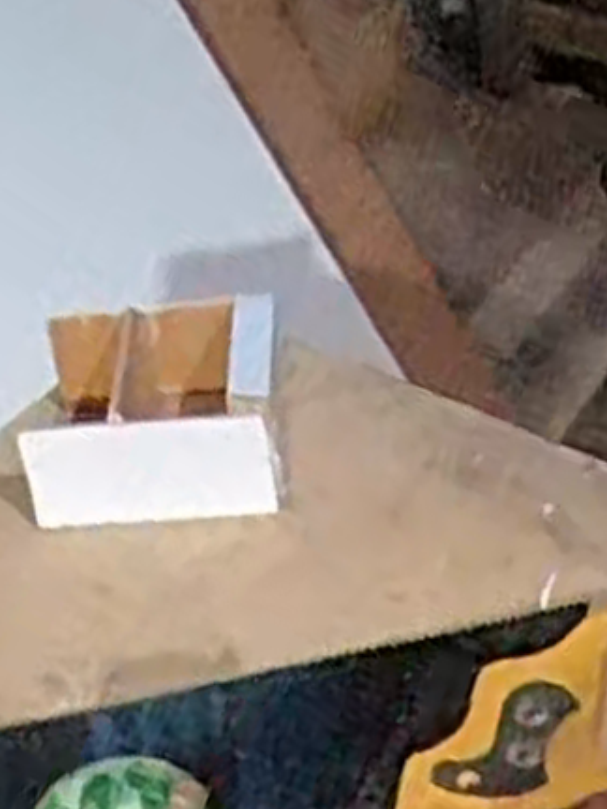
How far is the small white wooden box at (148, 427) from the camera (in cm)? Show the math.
Edges: (17, 439), (273, 439)
True size ≈ 11.9 cm
Apparent size = 273 - 17 = 256 px
Focal length ≈ 1470 px
Depth = focal length · true size / apparent size = 1470 · 11.9 / 256 = 68.3 cm
